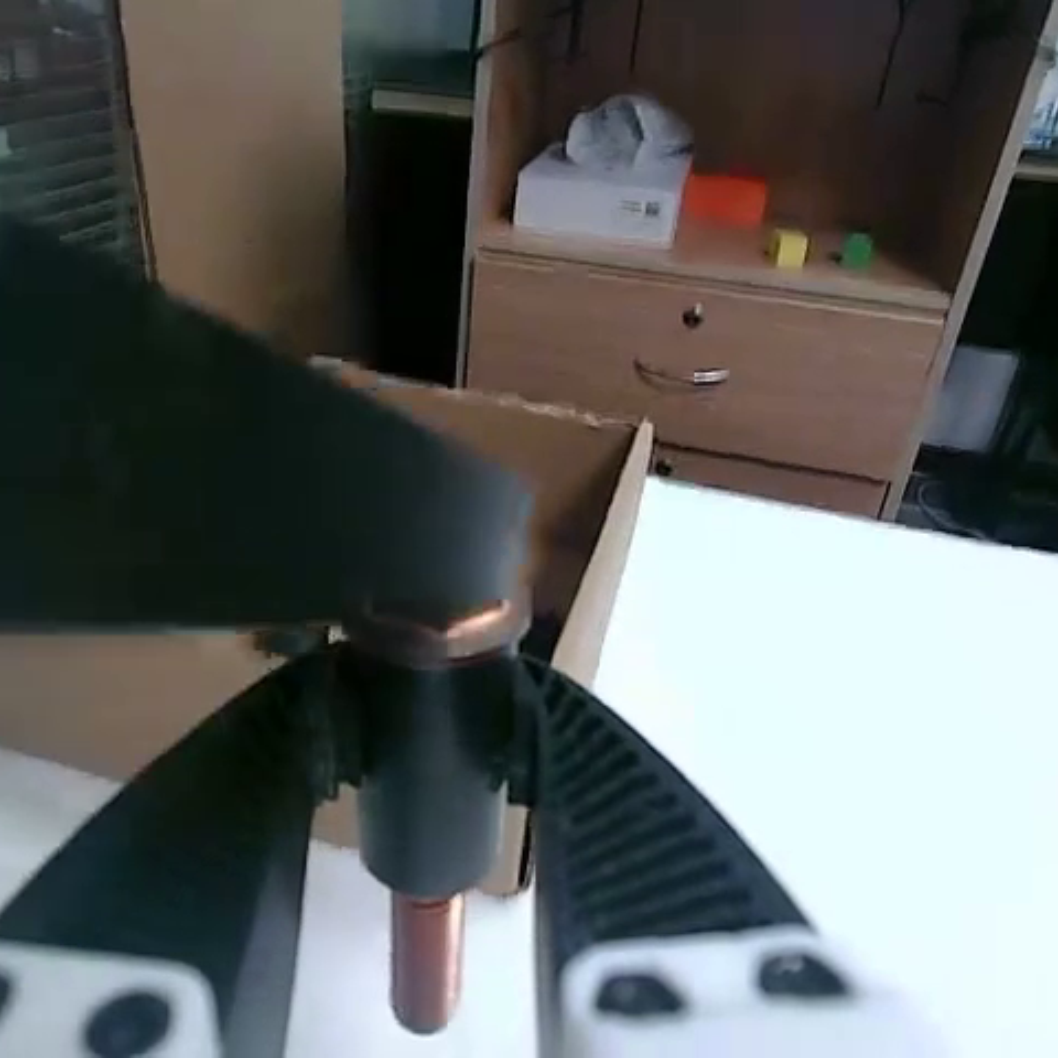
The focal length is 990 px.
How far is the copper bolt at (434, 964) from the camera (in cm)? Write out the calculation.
Physical size ≈ 1.0 cm
Edges: (391, 964), (461, 964)
Size in the image = 461 − 391 = 70 px
Distance = focal length × physical size ÷ size in the image = 990 × 1.0 ÷ 70 = 14.1 cm
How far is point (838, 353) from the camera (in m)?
1.034
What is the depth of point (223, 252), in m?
1.186
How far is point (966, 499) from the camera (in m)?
1.895
